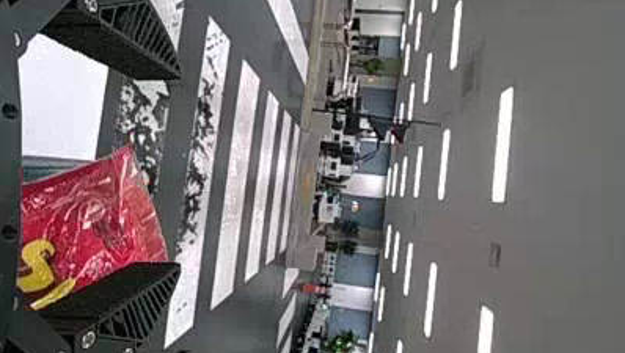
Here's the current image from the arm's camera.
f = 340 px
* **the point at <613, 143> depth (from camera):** 2.21 m
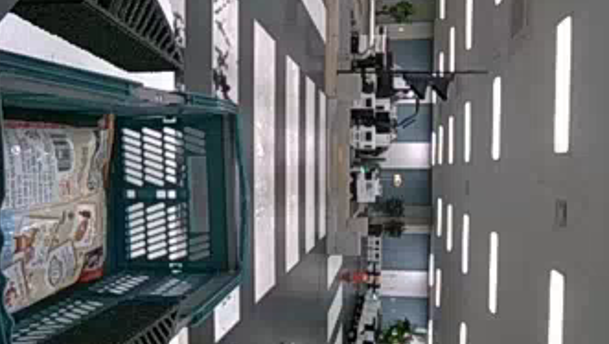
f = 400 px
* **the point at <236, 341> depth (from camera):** 2.80 m
